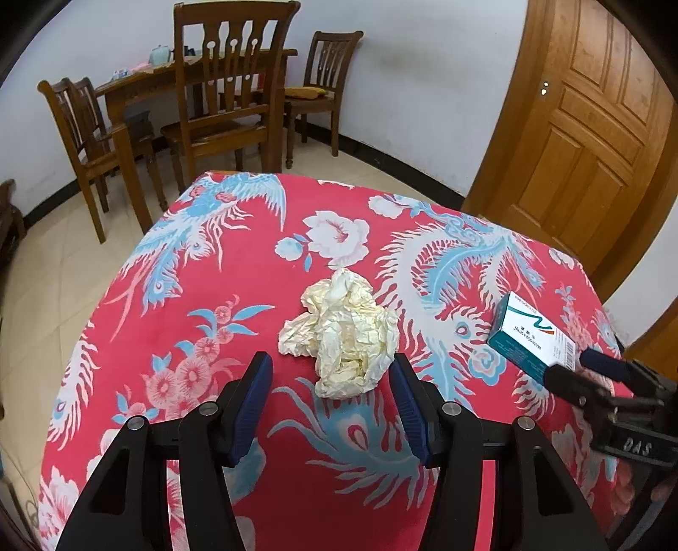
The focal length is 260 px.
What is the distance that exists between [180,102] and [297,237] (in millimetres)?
793

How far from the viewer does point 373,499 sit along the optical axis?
0.328 feet

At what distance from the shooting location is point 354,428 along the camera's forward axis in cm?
12.5

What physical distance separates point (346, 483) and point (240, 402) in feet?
0.24

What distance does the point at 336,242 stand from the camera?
215 mm

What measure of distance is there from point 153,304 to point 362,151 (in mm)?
1746

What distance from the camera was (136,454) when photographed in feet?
0.15

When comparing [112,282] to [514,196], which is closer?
[112,282]

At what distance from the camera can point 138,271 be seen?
16.9 cm

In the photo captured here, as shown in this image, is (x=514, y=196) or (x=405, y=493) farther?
(x=514, y=196)

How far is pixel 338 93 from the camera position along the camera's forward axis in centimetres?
128.8

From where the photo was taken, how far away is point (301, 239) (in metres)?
0.21

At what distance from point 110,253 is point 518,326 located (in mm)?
1397

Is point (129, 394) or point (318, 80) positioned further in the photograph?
point (318, 80)

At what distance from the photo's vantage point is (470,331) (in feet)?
0.57

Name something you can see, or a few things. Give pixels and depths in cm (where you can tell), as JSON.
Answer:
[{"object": "crumpled paper wad", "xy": [343, 335], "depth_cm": 12.2}, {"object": "panelled wooden door", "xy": [593, 127]}, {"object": "slatted wooden chairs", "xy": [229, 85], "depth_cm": 61.8}, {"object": "bench", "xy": [237, 288], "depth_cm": 17.3}]

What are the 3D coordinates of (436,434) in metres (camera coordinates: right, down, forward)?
(0.032, 0.045, 0.068)

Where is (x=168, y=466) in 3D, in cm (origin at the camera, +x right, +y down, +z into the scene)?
(-8.6, 9.3, 9.3)
